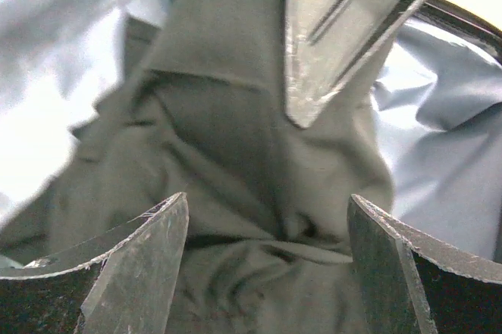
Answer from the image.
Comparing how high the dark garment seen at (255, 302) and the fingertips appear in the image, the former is lower.
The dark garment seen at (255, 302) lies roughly 127 mm from the fingertips.
